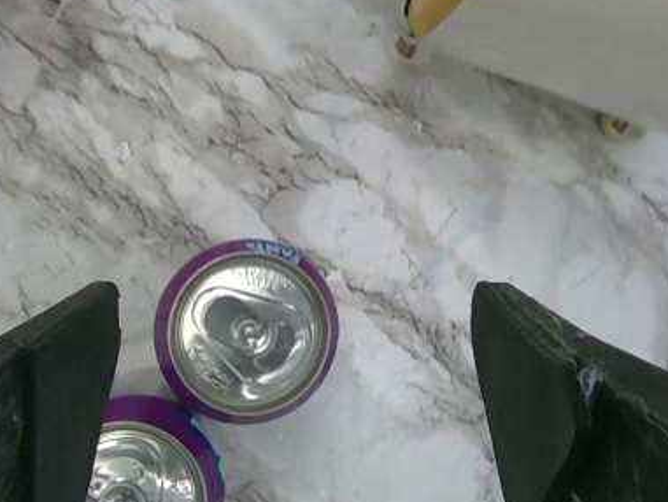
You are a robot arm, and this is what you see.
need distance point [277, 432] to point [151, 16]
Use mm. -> 218
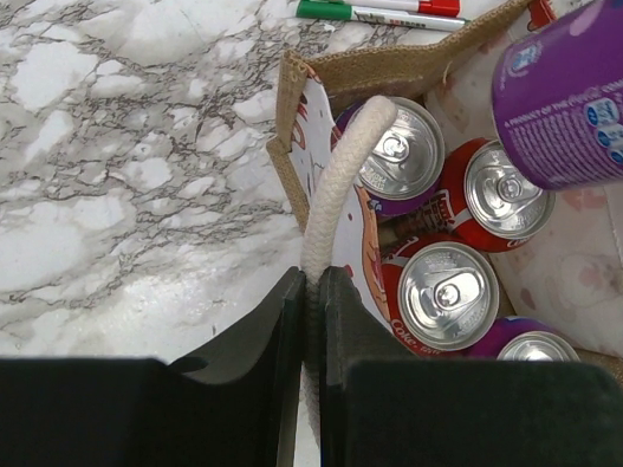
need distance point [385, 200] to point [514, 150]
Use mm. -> 78
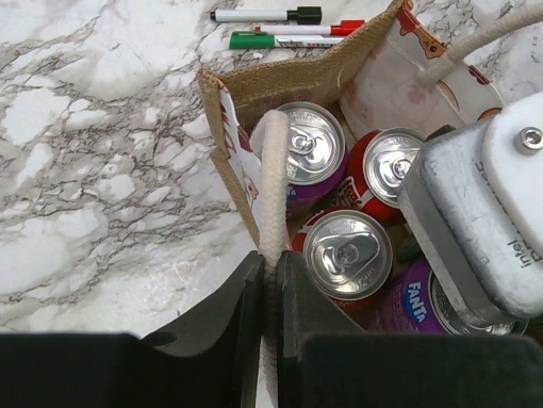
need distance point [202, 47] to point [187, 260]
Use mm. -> 194
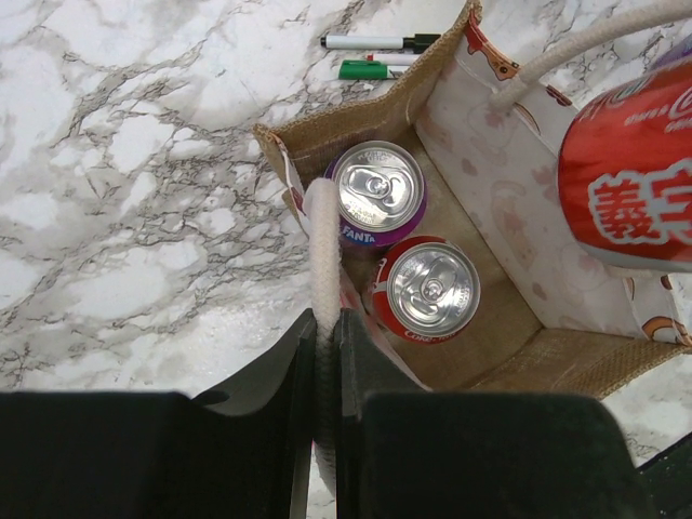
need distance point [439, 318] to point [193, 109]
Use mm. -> 274
